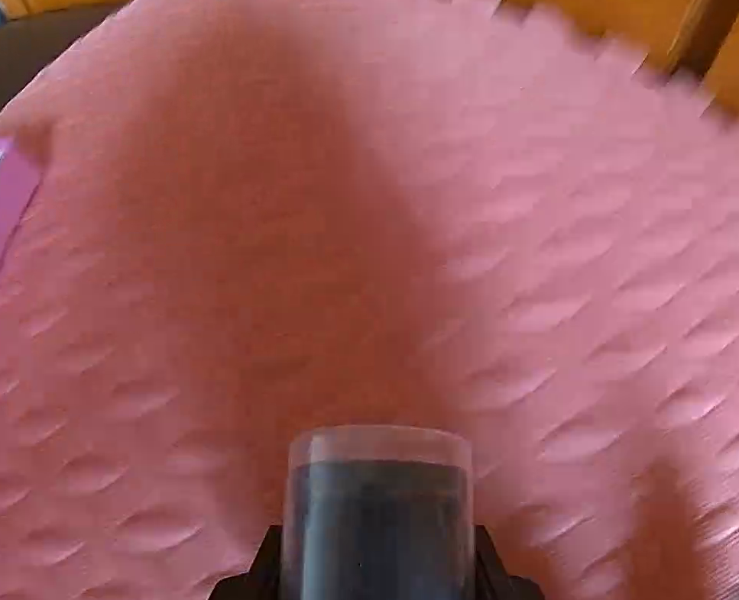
**Question:** How far off is the point at (x=373, y=508) from whoever took this picture in inches? No need to be exact. Format: JSON
**Answer:** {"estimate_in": 3}

**Question:** For the point at (x=219, y=550) and the point at (x=303, y=470), which is farther from the camera? Format: JSON
**Answer:** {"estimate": "point at (x=219, y=550)"}

**Question:** Checking: how far is the point at (x=219, y=550) from the point at (x=373, y=508) in inches? No need to be exact. Format: JSON
**Answer:** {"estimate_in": 3}

**Question:** How far does the point at (x=552, y=220) lie from the point of view of this shot in inches? No need to be exact. Format: JSON
**Answer:** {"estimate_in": 7}

**Question:** So is the point at (x=153, y=377) further from the camera than 3 inches, would you say? Format: JSON
**Answer:** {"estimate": true}

**Question:** Of the point at (x=692, y=483) and the point at (x=325, y=580), which lies nearer to the camera? Format: JSON
**Answer:** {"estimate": "point at (x=325, y=580)"}

